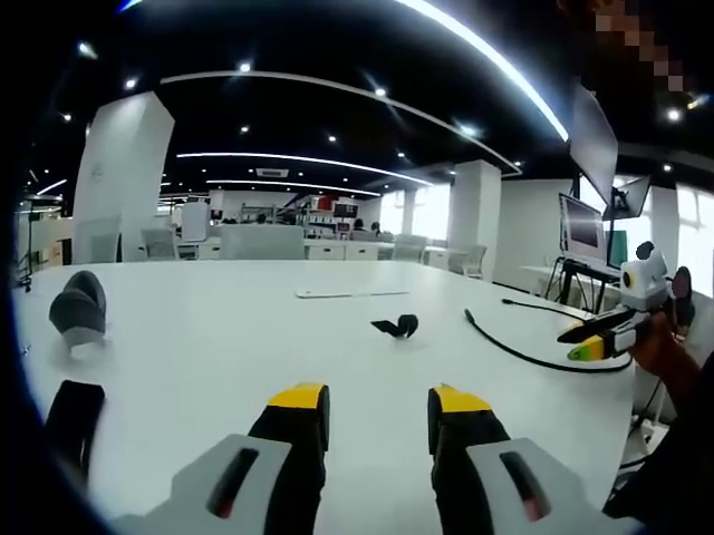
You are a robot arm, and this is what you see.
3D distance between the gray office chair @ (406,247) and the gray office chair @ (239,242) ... 85.1 inches.
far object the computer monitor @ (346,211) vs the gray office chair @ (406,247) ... The computer monitor.
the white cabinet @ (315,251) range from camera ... 96.2 inches.
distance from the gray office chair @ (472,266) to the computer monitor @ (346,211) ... 132.9 inches.
